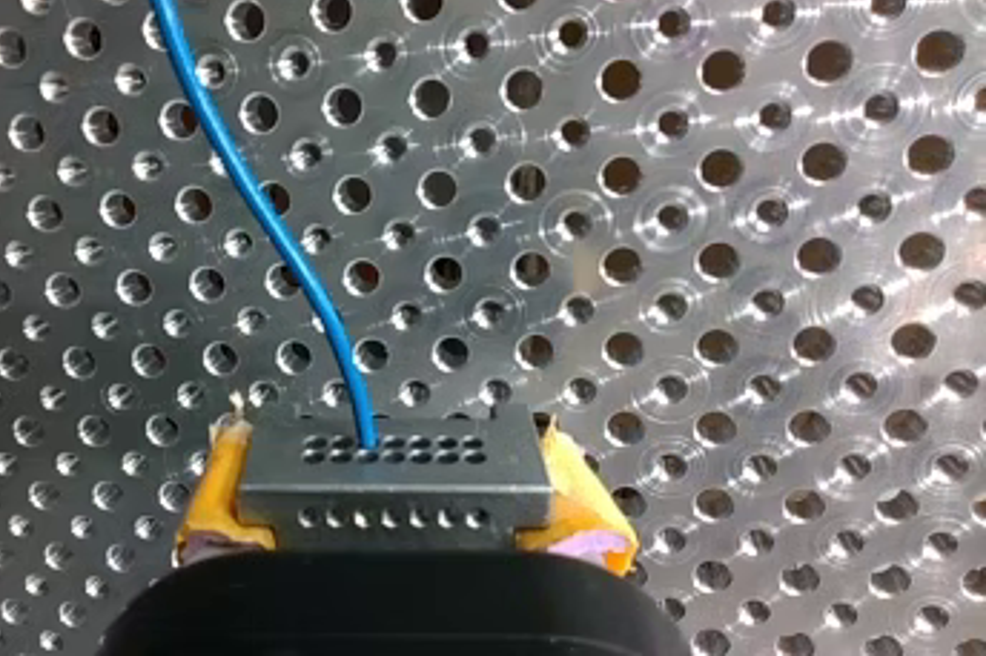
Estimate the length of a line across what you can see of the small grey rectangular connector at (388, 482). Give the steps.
Physical size ≈ 4.3 cm
Endpoints: (238, 488), (544, 476)
Size in pixels = sqrt((544 - 238)^2 + (488 - 476)^2) = 306 px
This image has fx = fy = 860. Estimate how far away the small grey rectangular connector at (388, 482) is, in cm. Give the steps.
Depth = focal length * physical size / size in pixels = 860 * 4.3 / 306 = 12.1 cm
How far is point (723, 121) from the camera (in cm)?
18.1
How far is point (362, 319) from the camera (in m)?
0.211
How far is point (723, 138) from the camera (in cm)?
18.2
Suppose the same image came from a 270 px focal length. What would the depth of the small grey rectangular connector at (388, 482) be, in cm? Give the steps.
Depth = focal length * physical size / size in pixels = 270 * 4.3 / 306 = 3.8 cm
